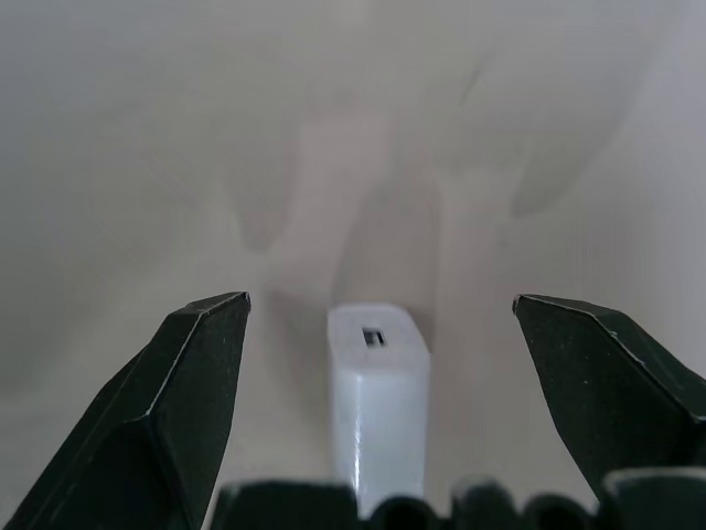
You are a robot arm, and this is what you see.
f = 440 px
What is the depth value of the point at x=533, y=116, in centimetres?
Approximately 11.4 centimetres.
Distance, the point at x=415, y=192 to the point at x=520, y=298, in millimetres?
The distance is about 38 millimetres.
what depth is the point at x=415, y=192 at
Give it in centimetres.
About 11.6 centimetres.
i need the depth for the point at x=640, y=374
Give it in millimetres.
64 millimetres.
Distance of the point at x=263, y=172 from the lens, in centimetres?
Somewhere near 11.0 centimetres.
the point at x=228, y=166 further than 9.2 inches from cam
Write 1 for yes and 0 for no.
0
